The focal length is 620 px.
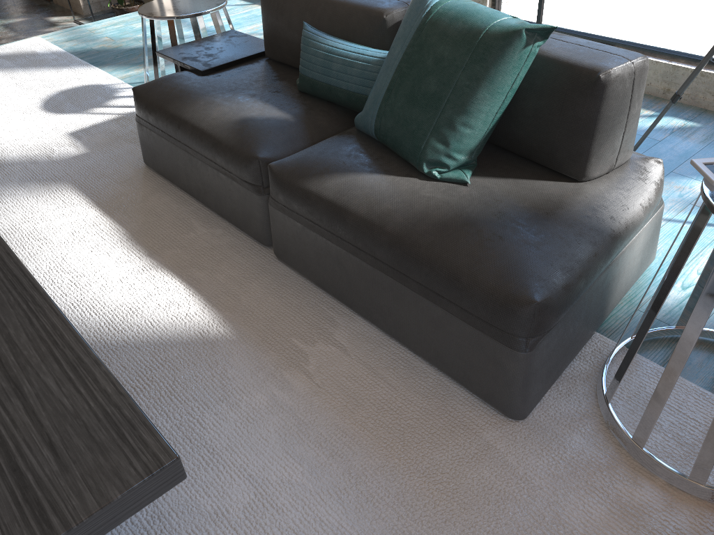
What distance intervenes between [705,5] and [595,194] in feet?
5.73

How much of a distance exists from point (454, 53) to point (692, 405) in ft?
3.57

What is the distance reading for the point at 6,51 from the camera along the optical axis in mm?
4324

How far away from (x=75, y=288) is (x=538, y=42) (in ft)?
5.32

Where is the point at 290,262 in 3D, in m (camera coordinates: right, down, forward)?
(-0.22, -0.02, 2.06)

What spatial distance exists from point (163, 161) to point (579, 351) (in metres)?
1.80

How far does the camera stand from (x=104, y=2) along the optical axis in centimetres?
692

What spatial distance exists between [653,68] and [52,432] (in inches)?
119

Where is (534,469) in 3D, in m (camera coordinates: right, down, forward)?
(0.41, 0.46, 1.42)

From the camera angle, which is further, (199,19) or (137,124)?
(199,19)

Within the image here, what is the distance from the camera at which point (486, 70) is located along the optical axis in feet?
5.30

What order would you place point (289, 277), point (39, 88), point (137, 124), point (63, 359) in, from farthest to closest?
point (39, 88), point (137, 124), point (289, 277), point (63, 359)

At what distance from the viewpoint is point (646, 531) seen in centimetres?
128

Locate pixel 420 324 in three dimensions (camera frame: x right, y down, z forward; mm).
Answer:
(169, 153, 1641)

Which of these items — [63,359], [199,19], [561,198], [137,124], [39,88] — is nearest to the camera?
[63,359]

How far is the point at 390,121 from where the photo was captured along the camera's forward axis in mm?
1812

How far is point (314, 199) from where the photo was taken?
1814 millimetres

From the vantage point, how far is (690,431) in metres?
1.48

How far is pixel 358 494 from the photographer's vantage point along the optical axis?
1387mm

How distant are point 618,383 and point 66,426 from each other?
1216 mm

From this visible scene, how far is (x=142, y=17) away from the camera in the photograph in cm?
309

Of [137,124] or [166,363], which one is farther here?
[137,124]
